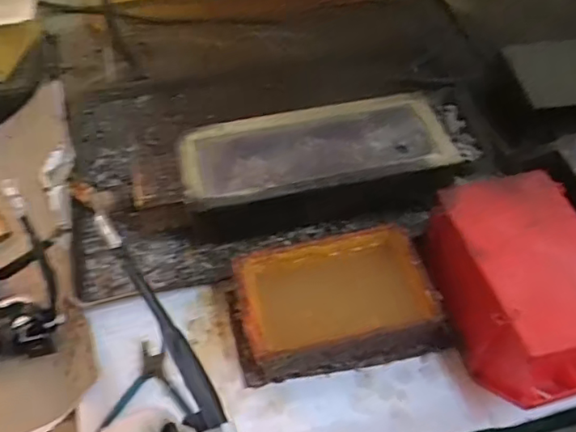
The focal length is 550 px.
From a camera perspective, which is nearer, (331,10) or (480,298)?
(480,298)

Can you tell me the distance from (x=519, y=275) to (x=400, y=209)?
0.226 meters

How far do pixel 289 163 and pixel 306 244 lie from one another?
10.6 cm

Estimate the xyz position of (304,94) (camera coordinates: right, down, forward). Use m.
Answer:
(0.027, -0.200, 0.913)

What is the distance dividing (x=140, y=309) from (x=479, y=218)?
39.4cm

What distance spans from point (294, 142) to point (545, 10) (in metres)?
0.888

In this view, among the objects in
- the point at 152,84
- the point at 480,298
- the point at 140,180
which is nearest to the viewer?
the point at 480,298

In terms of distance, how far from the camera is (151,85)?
93.9 cm

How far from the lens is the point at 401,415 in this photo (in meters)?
0.577

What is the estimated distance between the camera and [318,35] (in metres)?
0.986

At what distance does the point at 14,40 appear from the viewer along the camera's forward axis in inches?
34.47

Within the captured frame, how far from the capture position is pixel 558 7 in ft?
4.014

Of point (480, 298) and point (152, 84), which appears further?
point (152, 84)

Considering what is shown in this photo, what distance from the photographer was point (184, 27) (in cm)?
106.2

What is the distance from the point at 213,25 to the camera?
106.6 centimetres

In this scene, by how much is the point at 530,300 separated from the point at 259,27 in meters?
0.734

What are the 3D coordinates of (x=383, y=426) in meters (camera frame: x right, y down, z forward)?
(0.098, 0.215, 0.567)

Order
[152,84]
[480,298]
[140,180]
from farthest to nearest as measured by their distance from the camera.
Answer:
[152,84]
[140,180]
[480,298]

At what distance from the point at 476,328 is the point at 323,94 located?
49.3cm

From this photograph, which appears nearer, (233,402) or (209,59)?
(233,402)

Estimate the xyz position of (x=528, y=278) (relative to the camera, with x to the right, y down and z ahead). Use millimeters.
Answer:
(239, 62, 551)

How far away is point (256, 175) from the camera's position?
680 millimetres

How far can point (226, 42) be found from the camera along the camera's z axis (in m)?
1.024
